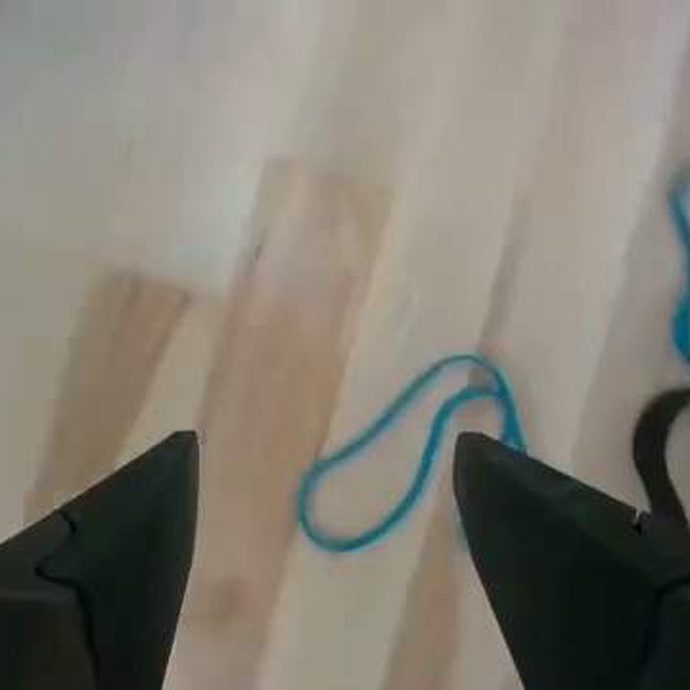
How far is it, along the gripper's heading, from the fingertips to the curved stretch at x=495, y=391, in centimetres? 10.8 centimetres.
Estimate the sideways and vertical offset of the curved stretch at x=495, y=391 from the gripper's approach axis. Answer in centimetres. Right: 6.9 centimetres, then down: 3.5 centimetres.
